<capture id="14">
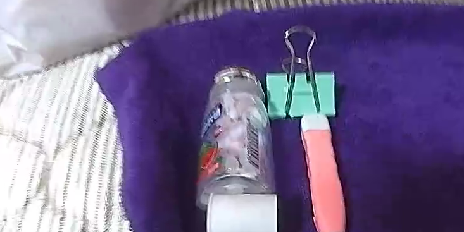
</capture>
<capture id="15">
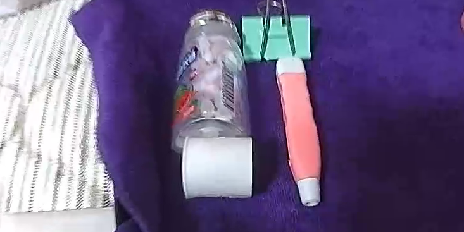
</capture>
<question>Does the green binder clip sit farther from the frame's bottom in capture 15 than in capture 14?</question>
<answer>yes</answer>
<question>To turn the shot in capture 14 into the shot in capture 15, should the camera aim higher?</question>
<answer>no</answer>
